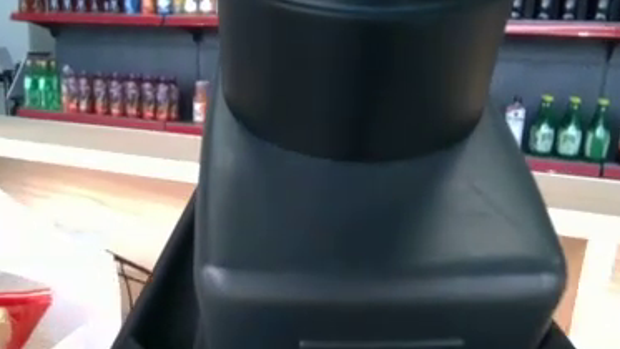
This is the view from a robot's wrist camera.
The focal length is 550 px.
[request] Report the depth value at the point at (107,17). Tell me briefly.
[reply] Along the camera's viewing axis, the point at (107,17) is 1.963 metres out.
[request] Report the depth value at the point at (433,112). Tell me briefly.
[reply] Along the camera's viewing axis, the point at (433,112) is 0.062 metres out.
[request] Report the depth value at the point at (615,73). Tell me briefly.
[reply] Along the camera's viewing axis, the point at (615,73) is 1.750 metres out.
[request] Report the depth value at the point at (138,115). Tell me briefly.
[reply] Along the camera's viewing axis, the point at (138,115) is 2.004 metres out.
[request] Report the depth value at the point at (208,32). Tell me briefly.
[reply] Along the camera's viewing axis, the point at (208,32) is 2.055 metres out.
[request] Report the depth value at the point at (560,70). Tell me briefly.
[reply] Along the camera's viewing axis, the point at (560,70) is 1.798 metres out.
